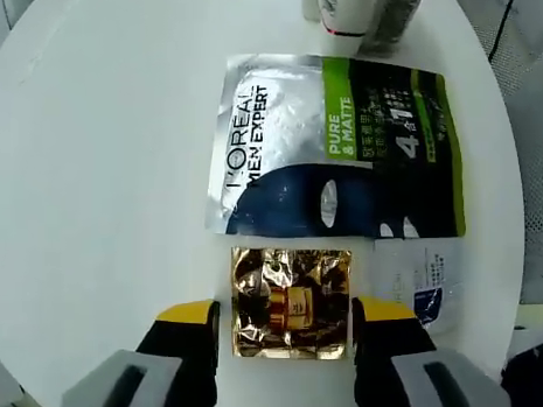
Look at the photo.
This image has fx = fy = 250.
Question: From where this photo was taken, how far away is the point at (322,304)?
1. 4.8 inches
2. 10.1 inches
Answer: 1

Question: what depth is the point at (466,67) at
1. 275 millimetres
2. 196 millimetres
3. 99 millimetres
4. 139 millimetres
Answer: 4

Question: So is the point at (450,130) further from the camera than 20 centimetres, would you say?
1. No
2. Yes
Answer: 1

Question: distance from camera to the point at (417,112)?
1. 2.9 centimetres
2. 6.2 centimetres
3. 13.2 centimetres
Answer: 3

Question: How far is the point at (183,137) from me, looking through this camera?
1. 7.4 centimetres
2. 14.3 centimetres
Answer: 2

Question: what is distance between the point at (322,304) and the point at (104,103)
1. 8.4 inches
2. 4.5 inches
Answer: 1

